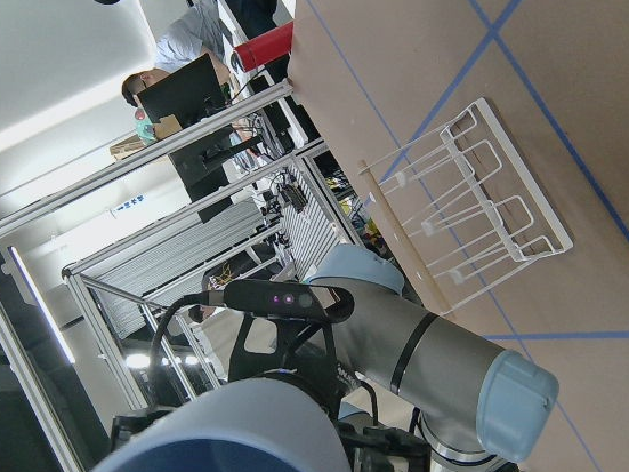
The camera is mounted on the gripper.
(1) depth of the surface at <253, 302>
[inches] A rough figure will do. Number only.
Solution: 14
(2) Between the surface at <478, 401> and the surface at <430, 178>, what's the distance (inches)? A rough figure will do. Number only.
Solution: 23
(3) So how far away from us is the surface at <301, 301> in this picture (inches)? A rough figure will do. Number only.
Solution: 14
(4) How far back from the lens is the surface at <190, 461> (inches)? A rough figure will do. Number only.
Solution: 8
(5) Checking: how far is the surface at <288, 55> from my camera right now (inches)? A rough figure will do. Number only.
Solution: 65
